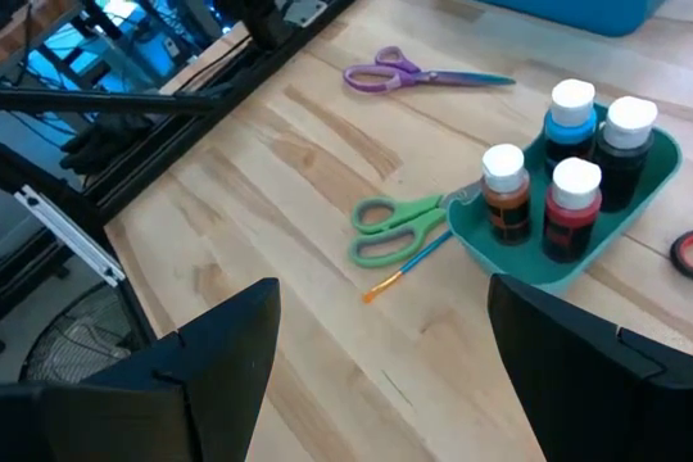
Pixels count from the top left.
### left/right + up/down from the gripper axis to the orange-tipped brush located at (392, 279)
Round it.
Right 0.02 metres, down 0.12 metres

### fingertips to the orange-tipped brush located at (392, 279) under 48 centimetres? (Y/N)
Y

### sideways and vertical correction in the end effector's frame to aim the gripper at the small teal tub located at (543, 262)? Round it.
Right 0.14 metres, down 0.09 metres

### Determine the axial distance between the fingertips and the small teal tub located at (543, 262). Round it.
0.21 metres

